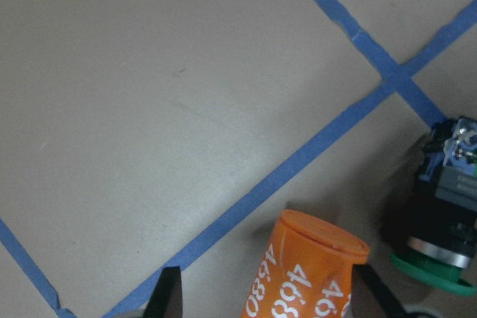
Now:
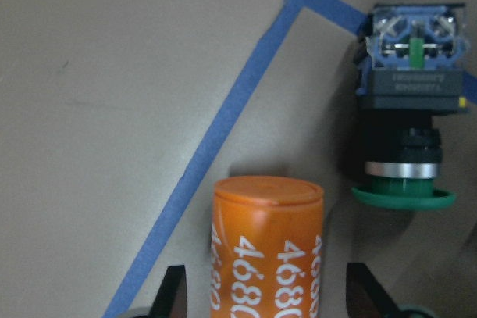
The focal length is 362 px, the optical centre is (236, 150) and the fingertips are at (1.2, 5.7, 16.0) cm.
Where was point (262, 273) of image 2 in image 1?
[304, 300]
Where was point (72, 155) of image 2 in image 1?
[160, 145]
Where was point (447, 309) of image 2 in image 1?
out of view
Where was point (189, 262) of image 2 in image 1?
[226, 267]
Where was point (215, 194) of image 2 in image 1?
[280, 221]
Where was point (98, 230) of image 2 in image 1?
[160, 215]
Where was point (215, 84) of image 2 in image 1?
[301, 129]
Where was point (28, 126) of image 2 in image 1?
[132, 109]
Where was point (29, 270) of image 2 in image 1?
[86, 228]
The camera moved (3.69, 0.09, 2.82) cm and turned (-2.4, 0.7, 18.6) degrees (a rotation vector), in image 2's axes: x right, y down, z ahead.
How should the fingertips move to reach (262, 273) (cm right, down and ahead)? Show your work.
Match in image 1: (304, 300)
Lens distortion: small
Without the rotation = (304, 300) rotated by (2.4, -0.7, -18.6) degrees = (340, 254)
Parallax in x = 340 − 262 = 78 px
Pixels from centre = 340 − 236 = 104 px
Depth = (focal length × move right − pixels from centre × move ahead) / parallax = (362 × 3.69 − 104 × 2.82) / 78 = (1335.78 − 293.28) / 78 = 1042.5 / 78 = 13.4 cm
Right of the camera = (x − centre x) × depth / focal length = (262 − 236) × 13.4 / 362 = 1.0 cm
Down from the camera = (y − centre y) × depth / focal length = (273 − 150) × 13.4 / 362 = 4.6 cm
Offset = (right, down, depth) − fingertips = (1.0, 4.6, 13.4) − (1.2, 5.7, 16.0) = (-0.2, -1.1, -2.6) cm
Would closing now pinch that exact spot? maybe
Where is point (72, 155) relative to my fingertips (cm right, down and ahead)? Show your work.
Match in image 1: (160, 145)
Lens distortion: small
Without the rotation = (160, 145) rotated by (2.4, -0.7, -18.6) degrees = (155, 155)
Parallax in x = 155 − 72 = 83 px
Pixels from centre = 155 − 236 = -81 px
Depth = (focal length × move right − pixels from centre × move ahead) / parallax = (362 × 3.69 − (-81) × 2.82) / 83 = (1335.78 − (-228.42)) / 83 = 1564.2 / 83 = 18.8 cm
Right of the camera = (x − centre x) × depth / focal length = (72 − 236) × 18.8 / 362 = -8.5 cm
Down from the camera = (y − centre y) × depth / focal length = (155 − 150) × 18.8 / 362 = 0.3 cm
Offset = (right, down, depth) − fingertips = (-8.5, 0.3, 18.8) − (1.2, 5.7, 16.0) = (-9.7, -5.4, 2.8) cm
Would closing now pinch that exact spot? no
